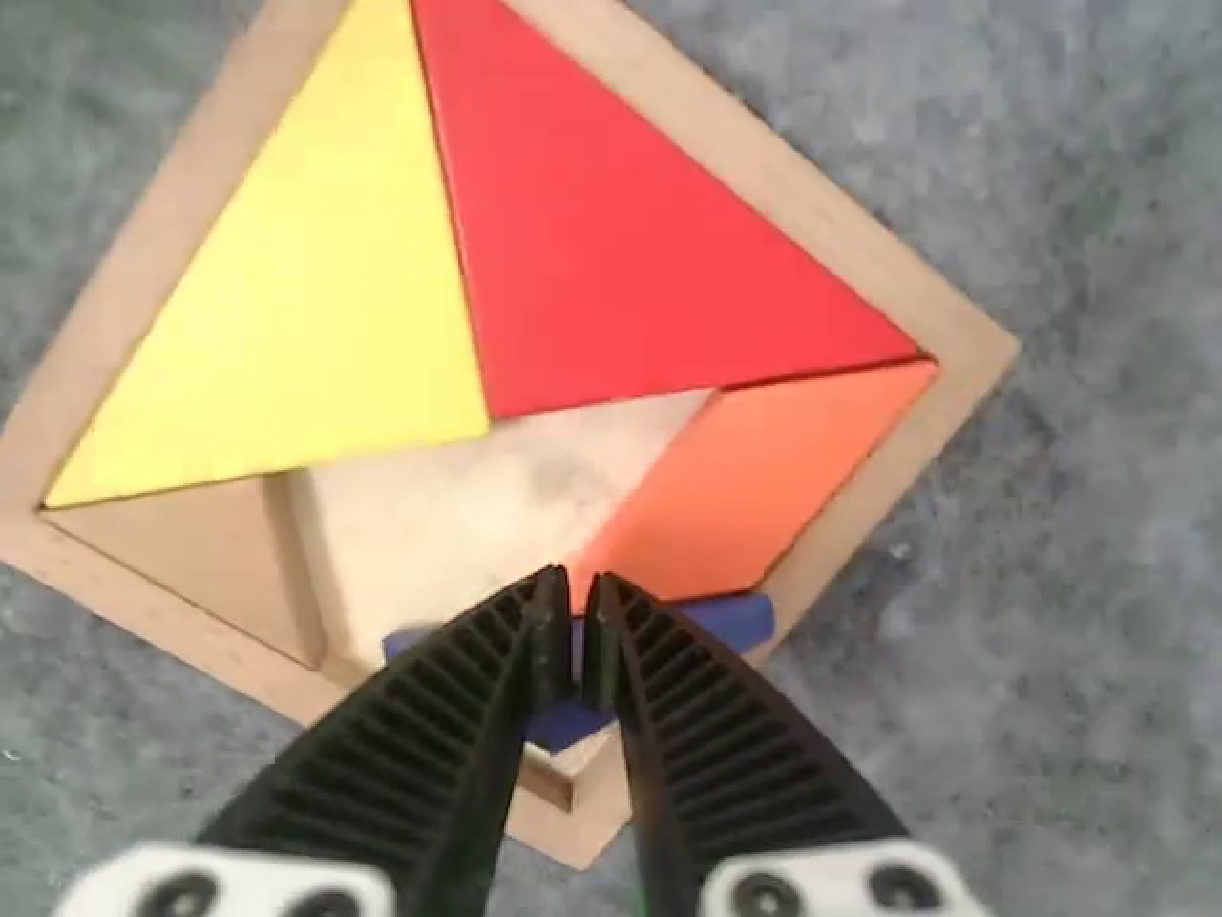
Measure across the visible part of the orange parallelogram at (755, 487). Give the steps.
Real size: about 2.7 cm
Opposite edges: (686, 427), (802, 529)
Size in the image = sqrt((802 - 686)^2 + (529 - 427)^2) = 154 px
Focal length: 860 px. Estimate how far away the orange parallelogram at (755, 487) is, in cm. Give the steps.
Distance = focal length * real size / size in the image = 860 * 2.7 / 154 = 15.1 cm
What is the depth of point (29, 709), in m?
0.15
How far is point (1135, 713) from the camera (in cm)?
17.0
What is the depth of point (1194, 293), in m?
0.15
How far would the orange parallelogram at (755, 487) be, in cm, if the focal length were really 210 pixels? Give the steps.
Distance = focal length * real size / size in the image = 210 * 2.7 / 154 = 3.7 cm
